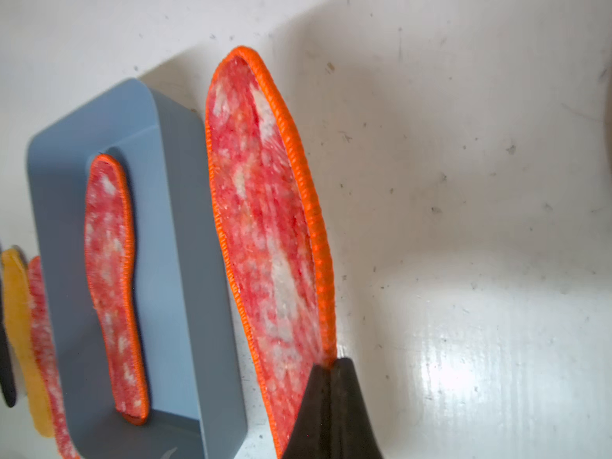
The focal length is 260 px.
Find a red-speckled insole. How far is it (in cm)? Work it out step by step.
Pixel: (109, 223)
Opposite edges: (101, 154), (124, 417)
Apparent span = √((124 − 101)² + (417 − 154)²) = 264 px
Physical span ≈ 22.9 cm
Depth = focal length × physical span ÷ apparent span = 260 × 22.9 ÷ 264 = 22.6 cm
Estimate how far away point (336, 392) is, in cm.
7.8
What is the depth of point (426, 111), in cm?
13.6
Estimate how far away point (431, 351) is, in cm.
14.4
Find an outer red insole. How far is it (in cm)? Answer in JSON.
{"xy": [255, 189], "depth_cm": 12.1}
